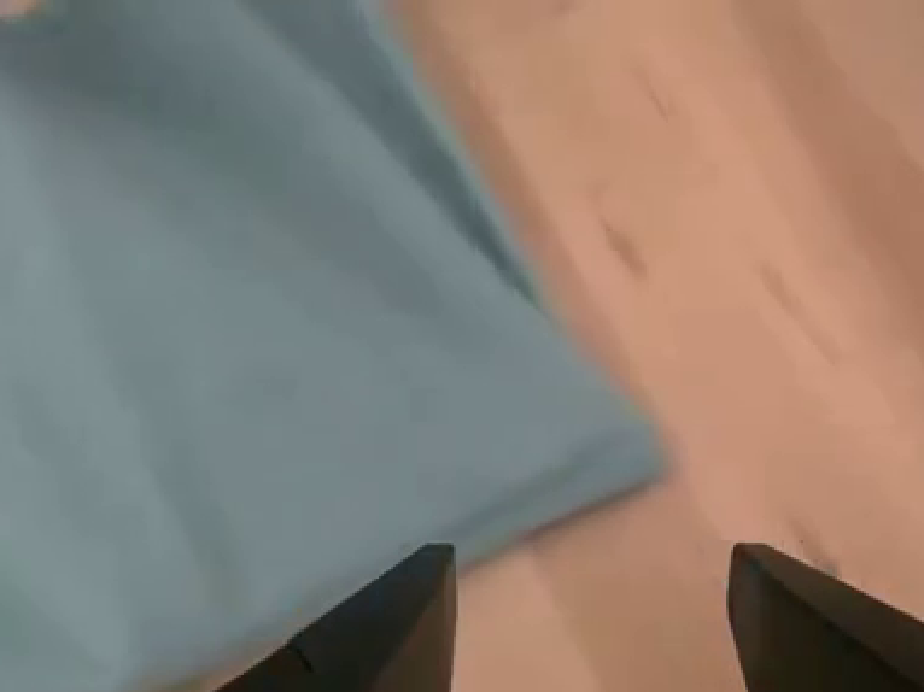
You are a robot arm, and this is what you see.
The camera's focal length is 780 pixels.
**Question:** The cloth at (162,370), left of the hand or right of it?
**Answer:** left

